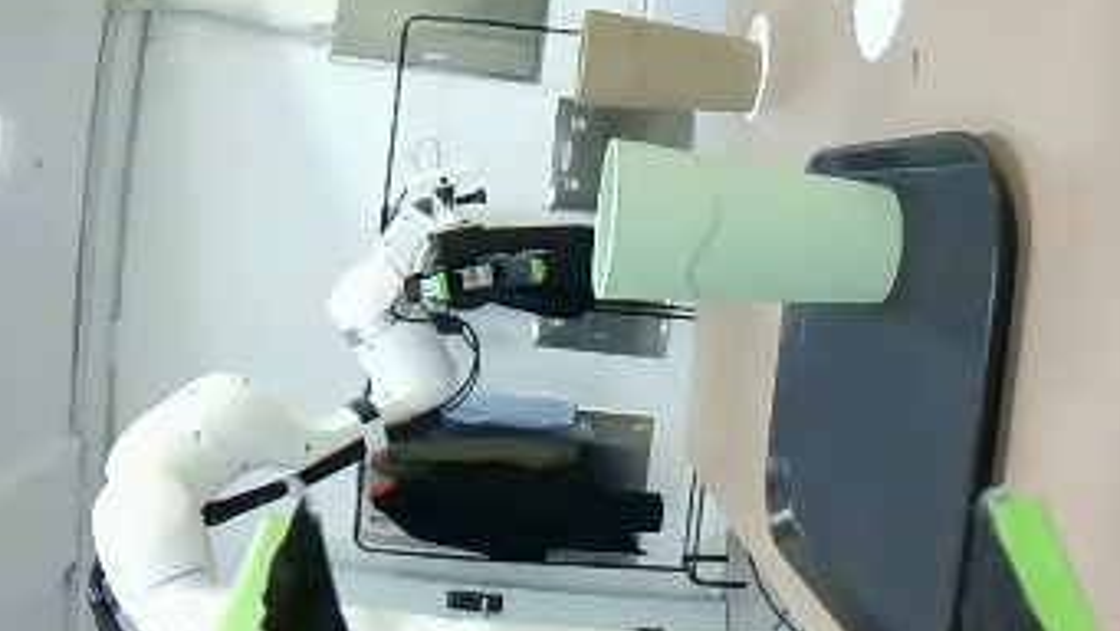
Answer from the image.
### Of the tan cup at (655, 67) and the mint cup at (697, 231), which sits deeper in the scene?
the tan cup

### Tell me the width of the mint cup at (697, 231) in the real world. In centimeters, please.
It's about 7.2 cm across.

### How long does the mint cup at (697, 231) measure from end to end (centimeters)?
16.1 cm, roughly.

